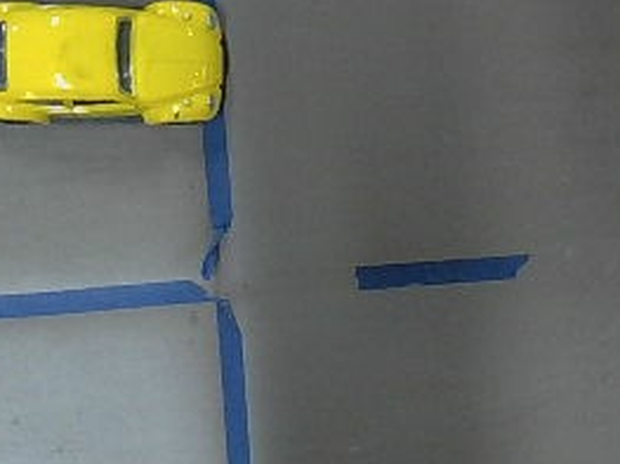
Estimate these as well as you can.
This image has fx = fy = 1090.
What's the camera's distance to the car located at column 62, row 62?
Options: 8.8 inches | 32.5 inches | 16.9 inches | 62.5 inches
16.9 inches

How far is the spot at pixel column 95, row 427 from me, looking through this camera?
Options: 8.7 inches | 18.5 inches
18.5 inches

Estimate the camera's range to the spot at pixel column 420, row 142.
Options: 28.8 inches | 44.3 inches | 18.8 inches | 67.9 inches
18.8 inches

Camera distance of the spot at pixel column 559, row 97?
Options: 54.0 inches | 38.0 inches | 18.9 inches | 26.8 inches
18.9 inches

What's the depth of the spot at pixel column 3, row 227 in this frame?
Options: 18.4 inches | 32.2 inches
18.4 inches

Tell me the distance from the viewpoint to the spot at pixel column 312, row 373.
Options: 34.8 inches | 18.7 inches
18.7 inches

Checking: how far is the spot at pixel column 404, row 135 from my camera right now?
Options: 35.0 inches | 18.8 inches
18.8 inches

